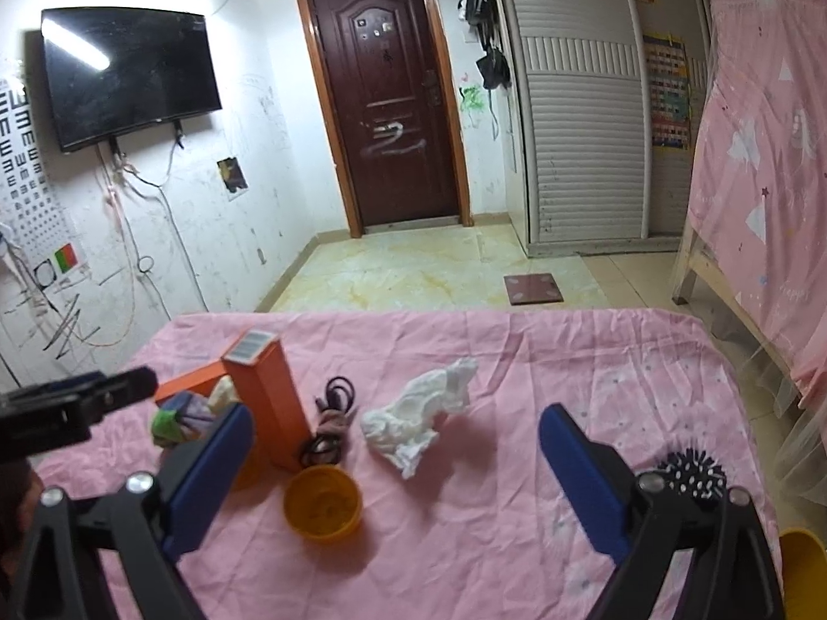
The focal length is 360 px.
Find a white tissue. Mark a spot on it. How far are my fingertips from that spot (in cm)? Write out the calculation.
Where the fingertips would meet: at (398, 411), depth ≈ 12.9 cm
White tissue: at (400, 433), depth ≈ 19.3 cm
Forward = object depth - fingertip depth = 19.3 - 12.9 = 6.4 cm
Right of the fingertips ≈ 0.2 cm
Down from the fingertips ≈ 3.1 cm
Distance = sqrt(forward^2 + right^2 + down^2) = sqrt(6.4^2 + 0.2^2 + 3.1^2) = 7.1 cm
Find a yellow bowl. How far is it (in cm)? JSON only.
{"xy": [322, 499], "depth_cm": 18.1}
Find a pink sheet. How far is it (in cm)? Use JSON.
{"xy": [469, 576], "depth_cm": 13.4}
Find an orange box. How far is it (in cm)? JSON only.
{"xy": [257, 366], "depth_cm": 15.5}
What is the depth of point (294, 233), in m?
2.412
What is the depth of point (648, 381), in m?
0.203
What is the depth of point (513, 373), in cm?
23.8
